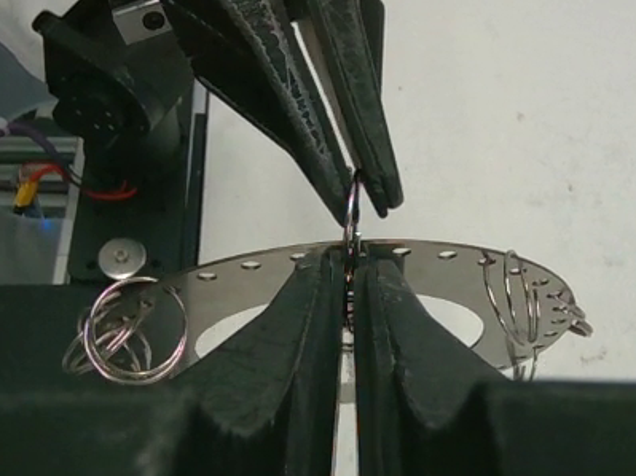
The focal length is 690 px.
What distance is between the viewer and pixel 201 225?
1.572ft

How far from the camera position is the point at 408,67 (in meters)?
0.55

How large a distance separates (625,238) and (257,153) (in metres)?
0.28

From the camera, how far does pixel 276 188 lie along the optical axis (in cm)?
49.4

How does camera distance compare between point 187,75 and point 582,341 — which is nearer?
point 187,75

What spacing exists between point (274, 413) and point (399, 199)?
3.29 inches

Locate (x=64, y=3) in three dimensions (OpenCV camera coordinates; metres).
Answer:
(-0.134, -0.124, 0.366)

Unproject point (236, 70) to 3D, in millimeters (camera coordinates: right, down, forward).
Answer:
(-20, -42, 170)

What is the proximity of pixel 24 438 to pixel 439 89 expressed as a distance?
53.8 centimetres

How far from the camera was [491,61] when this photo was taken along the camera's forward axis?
1.839ft

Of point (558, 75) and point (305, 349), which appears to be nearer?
point (305, 349)

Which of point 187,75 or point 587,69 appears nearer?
point 187,75

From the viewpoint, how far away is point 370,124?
0.14 m

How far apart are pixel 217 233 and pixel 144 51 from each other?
0.472 ft

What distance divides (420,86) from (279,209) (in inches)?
6.23

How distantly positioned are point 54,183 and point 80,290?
7.9 cm

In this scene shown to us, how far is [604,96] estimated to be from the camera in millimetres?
550

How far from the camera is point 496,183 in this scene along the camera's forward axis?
0.51m

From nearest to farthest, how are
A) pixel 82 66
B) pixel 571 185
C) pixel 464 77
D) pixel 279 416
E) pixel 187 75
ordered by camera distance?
1. pixel 279 416
2. pixel 82 66
3. pixel 187 75
4. pixel 571 185
5. pixel 464 77

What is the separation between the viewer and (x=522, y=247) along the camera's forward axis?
0.48 meters

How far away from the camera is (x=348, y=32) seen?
5.37 inches

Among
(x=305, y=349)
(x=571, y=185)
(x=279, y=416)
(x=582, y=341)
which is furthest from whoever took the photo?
(x=571, y=185)

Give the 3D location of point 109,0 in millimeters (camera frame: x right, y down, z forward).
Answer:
(-112, -128, 371)
